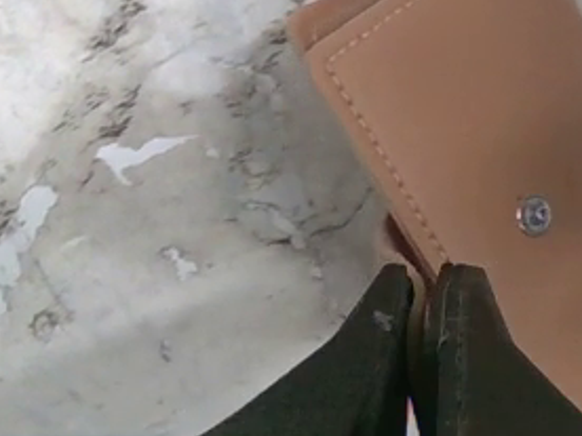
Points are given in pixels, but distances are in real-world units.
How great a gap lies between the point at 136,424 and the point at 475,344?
0.126 metres

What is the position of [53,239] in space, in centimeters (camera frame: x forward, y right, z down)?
(20.5, -4.8, 0.4)

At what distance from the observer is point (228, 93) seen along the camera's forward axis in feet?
0.676

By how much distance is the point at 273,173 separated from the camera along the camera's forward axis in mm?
210

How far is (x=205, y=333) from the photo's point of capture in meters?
0.213

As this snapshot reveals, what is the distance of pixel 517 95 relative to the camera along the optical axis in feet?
0.591

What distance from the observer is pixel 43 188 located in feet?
0.668

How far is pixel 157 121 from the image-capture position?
20.5 cm

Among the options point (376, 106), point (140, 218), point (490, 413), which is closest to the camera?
point (490, 413)

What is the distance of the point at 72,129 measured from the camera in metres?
0.202

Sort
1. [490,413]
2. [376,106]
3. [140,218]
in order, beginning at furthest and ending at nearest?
1. [140,218]
2. [376,106]
3. [490,413]

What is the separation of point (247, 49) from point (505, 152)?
6.3cm

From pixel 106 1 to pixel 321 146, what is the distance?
0.055 m

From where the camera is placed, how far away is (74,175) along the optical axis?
20.4 cm

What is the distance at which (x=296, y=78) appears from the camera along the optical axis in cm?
20.7

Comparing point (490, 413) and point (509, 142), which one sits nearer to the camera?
point (490, 413)

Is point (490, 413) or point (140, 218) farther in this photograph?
point (140, 218)

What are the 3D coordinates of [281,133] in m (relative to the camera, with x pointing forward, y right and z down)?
(0.209, -0.001, -0.019)

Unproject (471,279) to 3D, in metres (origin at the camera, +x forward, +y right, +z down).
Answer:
(0.135, 0.027, 0.009)

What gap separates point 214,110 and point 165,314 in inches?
1.82

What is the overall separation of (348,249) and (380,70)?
62 millimetres
